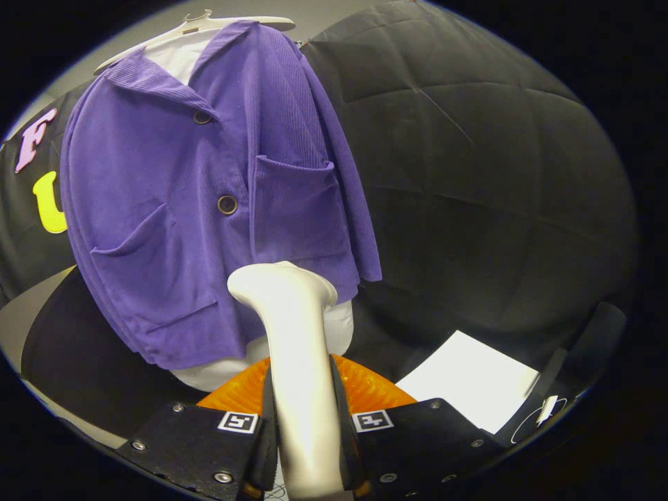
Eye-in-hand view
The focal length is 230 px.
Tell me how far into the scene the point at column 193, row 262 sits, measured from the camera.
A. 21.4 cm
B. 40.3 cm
A
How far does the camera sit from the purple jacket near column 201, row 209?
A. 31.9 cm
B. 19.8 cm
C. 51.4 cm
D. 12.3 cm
B
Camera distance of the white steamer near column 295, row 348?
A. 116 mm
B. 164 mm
A
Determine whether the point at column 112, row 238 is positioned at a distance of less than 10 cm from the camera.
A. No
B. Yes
A
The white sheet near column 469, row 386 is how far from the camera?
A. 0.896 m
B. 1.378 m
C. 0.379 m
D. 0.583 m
C
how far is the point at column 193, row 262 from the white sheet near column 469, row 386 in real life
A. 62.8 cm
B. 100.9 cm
A
